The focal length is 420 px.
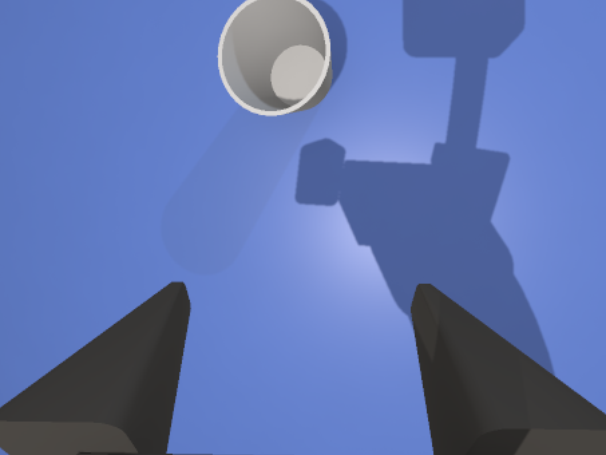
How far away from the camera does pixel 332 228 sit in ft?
1.174

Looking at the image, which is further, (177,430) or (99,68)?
(177,430)

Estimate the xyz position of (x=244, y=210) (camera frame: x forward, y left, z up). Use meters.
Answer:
(0.374, 0.053, 0.015)

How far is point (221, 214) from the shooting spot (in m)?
0.380

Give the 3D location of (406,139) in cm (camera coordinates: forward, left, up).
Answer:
(33.3, -8.1, 6.9)

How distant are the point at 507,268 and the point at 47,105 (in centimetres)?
44.4

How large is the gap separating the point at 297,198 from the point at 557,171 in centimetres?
19.8

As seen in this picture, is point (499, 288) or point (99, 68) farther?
point (99, 68)

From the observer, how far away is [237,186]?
1.221ft

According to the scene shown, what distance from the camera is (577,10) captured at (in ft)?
0.967

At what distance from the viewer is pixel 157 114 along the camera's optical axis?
0.380 metres

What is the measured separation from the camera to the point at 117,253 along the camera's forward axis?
413 mm

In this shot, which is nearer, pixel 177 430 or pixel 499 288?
pixel 499 288

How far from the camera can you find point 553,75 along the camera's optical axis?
0.997 feet

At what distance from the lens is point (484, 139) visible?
0.320 meters

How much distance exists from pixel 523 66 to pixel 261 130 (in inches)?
8.04

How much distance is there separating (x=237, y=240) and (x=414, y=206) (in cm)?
15.7
